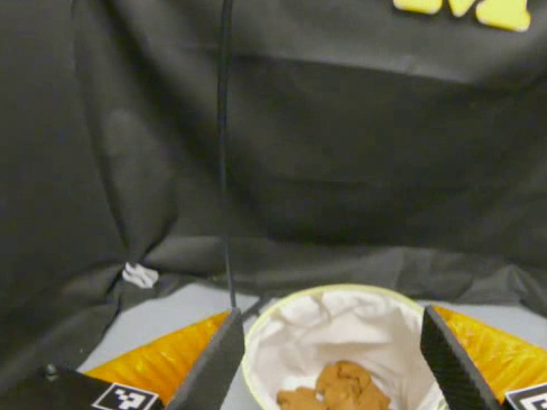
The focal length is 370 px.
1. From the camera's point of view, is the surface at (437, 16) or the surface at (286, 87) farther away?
surface at (286, 87)
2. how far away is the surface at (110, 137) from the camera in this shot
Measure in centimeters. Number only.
90.4
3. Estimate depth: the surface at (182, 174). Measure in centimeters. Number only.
100.8
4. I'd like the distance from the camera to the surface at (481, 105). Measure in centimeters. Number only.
71.2
